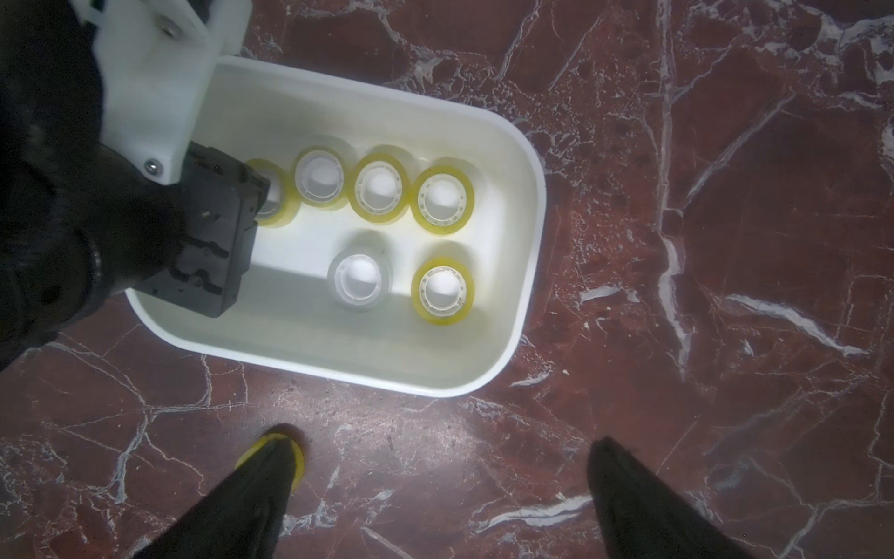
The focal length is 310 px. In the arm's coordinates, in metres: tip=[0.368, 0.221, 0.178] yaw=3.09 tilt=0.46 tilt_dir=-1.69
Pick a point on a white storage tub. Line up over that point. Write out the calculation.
White storage tub: at (287, 329)
Spot straight below the gripper: (435, 344)
Gap right in the image ≈ -0.110 m
Gap up in the image ≈ 0.012 m
Image right, in the arm's axes = (cos(yaw), sin(yaw)) = (cos(3.09), sin(3.09)) = (-0.999, 0.052)
Image up, in the arm's axes = (-sin(yaw), cos(yaw)) = (-0.052, -0.999)
Move = gap right × image right + gap up × image up = -0.110 × (-0.999, 0.052) + 0.012 × (-0.052, -0.999) = (0.109, -0.018) m
New position = tip + move = (0.368, 0.221) + (0.109, -0.018) = (0.477, 0.203) m
Length of the move = √(0.109² + (-0.018)²) = 0.110 m
Lined up before moving (within 0.02 m)? 0.110 ≥ 0.02, so no
